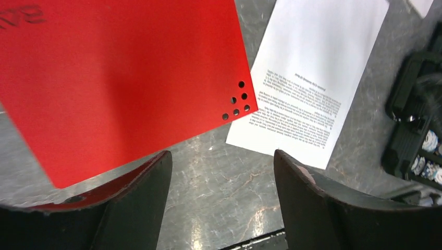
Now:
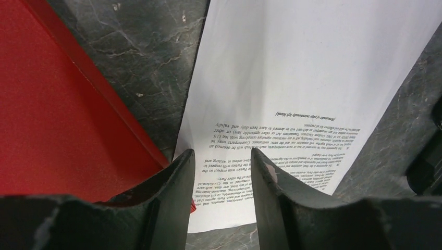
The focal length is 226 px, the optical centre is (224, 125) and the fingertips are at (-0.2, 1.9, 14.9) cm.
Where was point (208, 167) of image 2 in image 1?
[260, 97]
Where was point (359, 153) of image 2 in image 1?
[343, 125]
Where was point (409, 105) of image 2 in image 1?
[369, 98]
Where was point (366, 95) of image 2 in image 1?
[340, 78]
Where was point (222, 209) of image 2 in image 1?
[263, 134]
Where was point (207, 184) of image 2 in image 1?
[259, 109]
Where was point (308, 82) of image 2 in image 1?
[310, 61]
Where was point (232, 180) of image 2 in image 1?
[271, 112]
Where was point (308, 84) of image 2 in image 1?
[310, 62]
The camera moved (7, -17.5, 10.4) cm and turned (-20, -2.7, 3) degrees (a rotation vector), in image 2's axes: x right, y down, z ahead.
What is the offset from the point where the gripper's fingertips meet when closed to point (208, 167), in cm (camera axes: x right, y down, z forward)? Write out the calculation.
In image 1: (260, 97)
Lens distortion: small
Without the rotation = (260, 97) rotated by (20, 2.7, -3) degrees = (272, 6)
Shift in y = 6 - 167 = -161 px
Pixels from centre = 6 - 125 = -119 px
Depth = (focal length * move down - pixels from centre * move ahead) / shift = (226 * (-17.5) - (-119) * 10.4) / (-161) = (-3955 - (-1237.6)) / (-161) = -2717.4 / (-161) = 16.9 cm
Right of the camera = (x - centre x) * depth / focal length = (208 - 224) * 16.9 / 226 = -1.2 cm
Down from the camera = (y - centre y) * depth / focal length = (167 - 125) * 16.9 / 226 = 3.1 cm
From the fingertips = (right, down, depth) - fingertips = (-1.2, 3.1, 16.9) - (-0.2, 1.9, 14.9) = (-1.0, 1.2, 2.0) cm
Is that point where the fingertips would close? no
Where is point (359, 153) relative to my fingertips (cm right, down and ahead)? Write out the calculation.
In image 1: (343, 125)
Lens distortion: small
Without the rotation = (343, 125) rotated by (20, 2.7, -3) degrees = (364, 34)
Shift in y = 34 - 153 = -119 px
Pixels from centre = 34 - 125 = -91 px
Depth = (focal length * move down - pixels from centre * move ahead) / shift = (226 * (-17.5) - (-91) * 10.4) / (-119) = (-3955 - (-946.4)) / (-119) = -3008.6 / (-119) = 25.3 cm
Right of the camera: about 15.3 cm
Down from the camera: about 3.1 cm
From the fingertips = (right, down, depth) - fingertips = (15.3, 3.1, 25.3) - (-0.2, 1.9, 14.9) = (15.5, 1.2, 10.4) cm
Is that point where the fingertips would close? no
